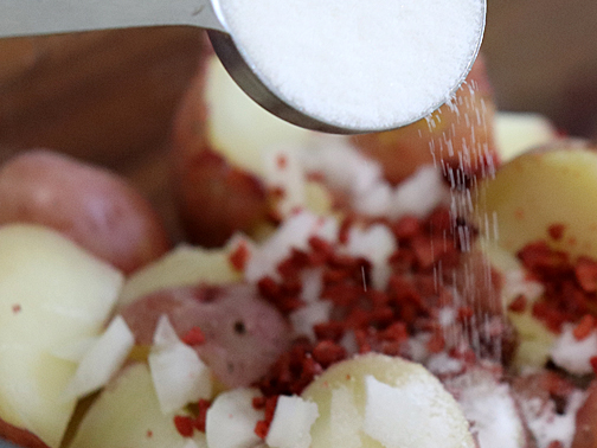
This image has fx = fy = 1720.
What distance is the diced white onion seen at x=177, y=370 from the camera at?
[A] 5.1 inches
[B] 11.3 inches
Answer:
B
